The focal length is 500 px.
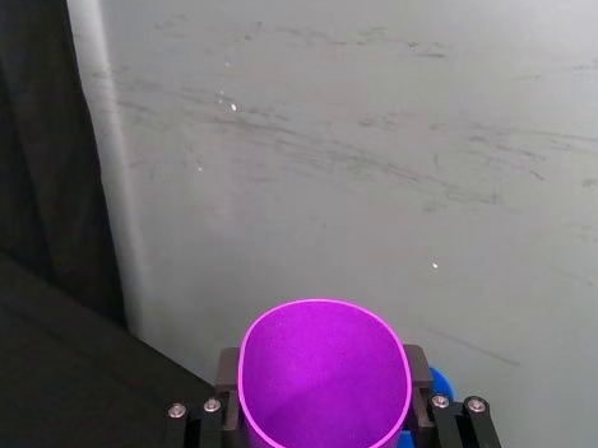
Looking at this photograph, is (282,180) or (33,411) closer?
(33,411)

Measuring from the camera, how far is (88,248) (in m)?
0.908

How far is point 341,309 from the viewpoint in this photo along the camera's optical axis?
0.549 ft

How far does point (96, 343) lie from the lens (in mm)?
528

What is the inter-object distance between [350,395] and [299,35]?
0.509 m

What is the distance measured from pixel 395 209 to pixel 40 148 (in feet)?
1.856

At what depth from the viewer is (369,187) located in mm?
612

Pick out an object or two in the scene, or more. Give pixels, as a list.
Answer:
- blue cup (439,390)

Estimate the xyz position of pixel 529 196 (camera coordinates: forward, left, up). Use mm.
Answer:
(495, -225, 27)

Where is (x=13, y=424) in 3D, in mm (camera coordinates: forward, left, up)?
(432, 248, -174)

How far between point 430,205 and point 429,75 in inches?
5.63

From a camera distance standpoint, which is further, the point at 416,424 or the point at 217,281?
the point at 217,281

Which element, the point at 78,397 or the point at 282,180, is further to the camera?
the point at 282,180

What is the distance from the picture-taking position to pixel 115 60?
0.848m

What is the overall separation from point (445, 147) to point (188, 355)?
2.476 feet

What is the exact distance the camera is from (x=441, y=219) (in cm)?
56.5

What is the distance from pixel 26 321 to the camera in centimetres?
56.0

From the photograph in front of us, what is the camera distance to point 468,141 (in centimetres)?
51.3
